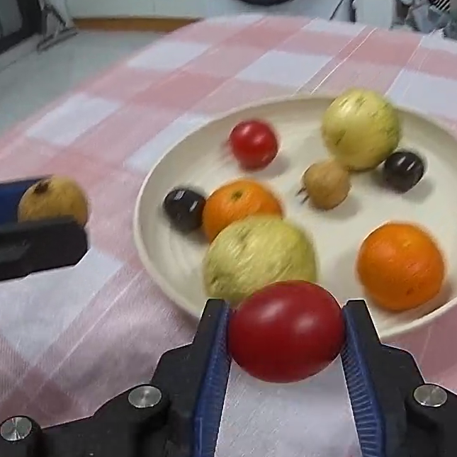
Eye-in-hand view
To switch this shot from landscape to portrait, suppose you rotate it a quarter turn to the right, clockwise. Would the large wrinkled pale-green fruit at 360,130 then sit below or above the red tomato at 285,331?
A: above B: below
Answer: B
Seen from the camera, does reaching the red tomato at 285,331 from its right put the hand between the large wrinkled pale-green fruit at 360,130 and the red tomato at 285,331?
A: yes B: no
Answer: A
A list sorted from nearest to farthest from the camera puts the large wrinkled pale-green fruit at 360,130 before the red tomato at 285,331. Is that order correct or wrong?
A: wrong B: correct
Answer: A
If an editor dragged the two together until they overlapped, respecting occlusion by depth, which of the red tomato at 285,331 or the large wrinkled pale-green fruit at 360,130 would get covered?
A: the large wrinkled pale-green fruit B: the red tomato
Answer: A
